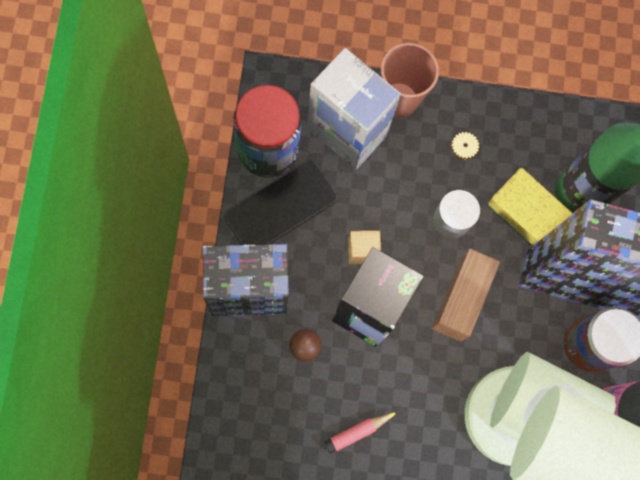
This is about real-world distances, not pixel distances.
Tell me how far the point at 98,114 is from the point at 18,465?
40.8 centimetres

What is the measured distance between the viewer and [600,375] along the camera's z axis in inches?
50.32

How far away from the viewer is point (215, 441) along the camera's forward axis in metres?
1.236

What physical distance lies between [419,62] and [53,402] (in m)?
0.649

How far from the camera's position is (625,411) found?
1093mm

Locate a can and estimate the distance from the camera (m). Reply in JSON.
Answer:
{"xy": [603, 340], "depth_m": 1.177}

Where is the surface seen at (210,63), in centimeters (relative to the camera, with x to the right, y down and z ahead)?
(-23.5, -37.9, 201.3)

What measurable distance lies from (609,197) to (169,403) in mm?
1001

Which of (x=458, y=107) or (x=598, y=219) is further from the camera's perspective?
(x=458, y=107)

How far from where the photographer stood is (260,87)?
1.195m

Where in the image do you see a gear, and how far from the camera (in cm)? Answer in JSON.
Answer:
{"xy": [463, 150], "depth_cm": 133.0}

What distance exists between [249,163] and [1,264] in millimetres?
849

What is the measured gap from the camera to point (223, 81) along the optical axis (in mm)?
2006

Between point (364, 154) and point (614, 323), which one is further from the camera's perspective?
point (364, 154)

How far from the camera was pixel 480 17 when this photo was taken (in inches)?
81.32

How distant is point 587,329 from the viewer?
118.6 cm

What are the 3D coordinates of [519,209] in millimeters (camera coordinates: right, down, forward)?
(273, -42, 1285)

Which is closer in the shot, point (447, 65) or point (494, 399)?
point (494, 399)

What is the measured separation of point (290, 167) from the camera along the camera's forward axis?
1309 millimetres
